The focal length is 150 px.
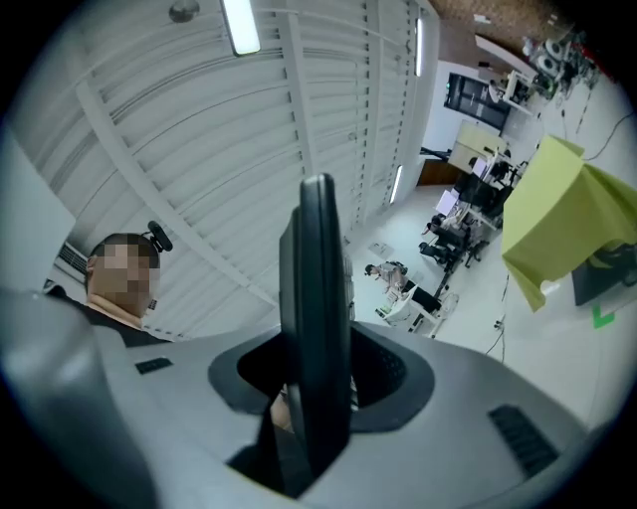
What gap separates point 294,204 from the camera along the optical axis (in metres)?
2.322

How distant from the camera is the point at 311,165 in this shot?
6.087 feet

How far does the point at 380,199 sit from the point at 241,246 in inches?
171.97

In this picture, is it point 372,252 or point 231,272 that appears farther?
point 372,252

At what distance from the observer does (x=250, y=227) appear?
2010 millimetres

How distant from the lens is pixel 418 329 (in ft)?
8.962

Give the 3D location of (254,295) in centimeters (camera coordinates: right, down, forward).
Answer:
(-139.5, 94.5, 299.9)

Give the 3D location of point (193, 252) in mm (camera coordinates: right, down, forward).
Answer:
(-1586, 6, 1572)

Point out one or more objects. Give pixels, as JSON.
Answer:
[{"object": "calculator", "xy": [317, 297]}]

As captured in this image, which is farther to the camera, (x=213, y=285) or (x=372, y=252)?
(x=372, y=252)

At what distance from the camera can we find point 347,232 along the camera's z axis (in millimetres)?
4323

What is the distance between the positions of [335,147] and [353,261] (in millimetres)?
2696

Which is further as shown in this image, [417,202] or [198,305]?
[417,202]

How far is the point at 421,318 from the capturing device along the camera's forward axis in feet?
9.373

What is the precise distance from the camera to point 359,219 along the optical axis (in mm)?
4280

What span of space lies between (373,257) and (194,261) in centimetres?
378.2

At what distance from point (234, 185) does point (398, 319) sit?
3.570 meters

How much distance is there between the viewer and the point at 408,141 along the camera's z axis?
10.914ft
